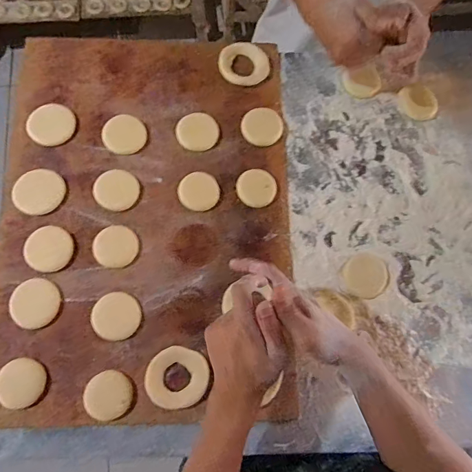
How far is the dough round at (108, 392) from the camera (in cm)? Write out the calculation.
Edges: (107, 369), (107, 422)
Actual size ≈ 6.8 cm
Size in pixels = 422 - 369 = 53 px
Focal length ≈ 400 px
Depth = focal length · actual size / size in pixels = 400 · 6.8 / 53 = 51.3 cm
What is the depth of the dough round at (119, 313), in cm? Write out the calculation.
Edges: (90, 316), (142, 316)
Actual size ≈ 7.3 cm
Size in pixels = 142 - 90 = 52 px
Depth = focal length · actual size / size in pixels = 400 · 7.3 / 52 = 56.2 cm
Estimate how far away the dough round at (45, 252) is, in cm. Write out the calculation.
Edges: (22, 250), (74, 250)
Actual size ≈ 7.5 cm
Size in pixels = 74 - 22 = 52 px
Depth = focal length · actual size / size in pixels = 400 · 7.5 / 52 = 57.7 cm
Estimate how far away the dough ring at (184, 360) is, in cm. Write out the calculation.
Edges: (144, 377), (210, 377)
Actual size ≈ 8.8 cm
Size in pixels = 210 - 144 = 66 px
Depth = focal length · actual size / size in pixels = 400 · 8.8 / 66 = 53.3 cm
